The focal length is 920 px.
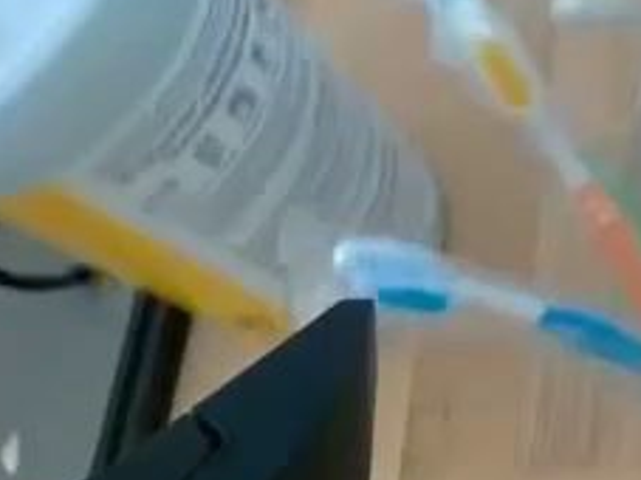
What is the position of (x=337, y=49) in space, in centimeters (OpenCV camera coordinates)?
(0.9, -9.4, 44.6)

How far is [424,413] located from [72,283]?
131.9 centimetres

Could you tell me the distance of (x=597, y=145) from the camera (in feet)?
1.20

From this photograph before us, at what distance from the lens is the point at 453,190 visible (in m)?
0.39

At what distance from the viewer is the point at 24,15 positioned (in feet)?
0.70

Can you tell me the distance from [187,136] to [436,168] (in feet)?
0.58

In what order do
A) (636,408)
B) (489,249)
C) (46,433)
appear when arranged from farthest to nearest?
(46,433), (489,249), (636,408)

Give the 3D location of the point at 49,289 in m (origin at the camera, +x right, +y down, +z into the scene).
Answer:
(-0.452, 0.080, 1.624)

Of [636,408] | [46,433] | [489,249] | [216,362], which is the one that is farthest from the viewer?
[46,433]

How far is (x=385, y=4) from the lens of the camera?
17.39 inches

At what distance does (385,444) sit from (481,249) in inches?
3.41

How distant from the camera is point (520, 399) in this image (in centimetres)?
34.7

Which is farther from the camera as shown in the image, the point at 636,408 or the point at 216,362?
the point at 216,362

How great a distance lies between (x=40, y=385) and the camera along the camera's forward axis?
5.195ft

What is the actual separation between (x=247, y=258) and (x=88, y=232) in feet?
0.17

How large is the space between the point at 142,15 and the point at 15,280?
147.2cm

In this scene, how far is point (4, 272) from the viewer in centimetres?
160.4

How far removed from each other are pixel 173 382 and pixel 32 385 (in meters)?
1.25

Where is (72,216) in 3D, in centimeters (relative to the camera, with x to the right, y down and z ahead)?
(-6.4, -0.7, 25.0)

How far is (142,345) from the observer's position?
1.364 ft

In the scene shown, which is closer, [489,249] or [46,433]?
[489,249]

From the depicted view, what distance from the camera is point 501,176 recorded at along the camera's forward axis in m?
0.38
